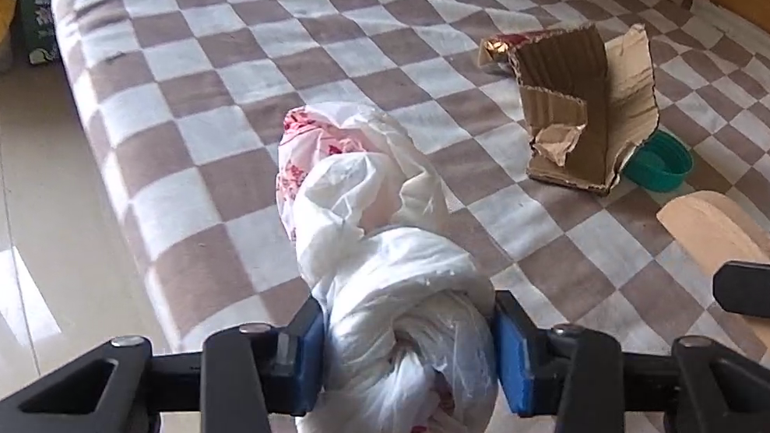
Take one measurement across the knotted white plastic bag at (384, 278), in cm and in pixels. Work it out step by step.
True size ≈ 4.1 cm
Edge pixels: (308, 286), (483, 270)
Size in the image = √((483 - 308)² + (286 - 270)²) = 176 px
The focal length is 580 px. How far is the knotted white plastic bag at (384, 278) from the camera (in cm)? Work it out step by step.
Distance = focal length · true size / size in the image = 580 · 4.1 / 176 = 13.5 cm
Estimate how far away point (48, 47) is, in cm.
118.0
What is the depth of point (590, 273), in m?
0.27
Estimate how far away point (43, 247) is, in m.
0.84
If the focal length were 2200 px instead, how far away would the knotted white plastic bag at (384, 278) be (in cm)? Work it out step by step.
Distance = focal length · true size / size in the image = 2200 · 4.1 / 176 = 51.2 cm
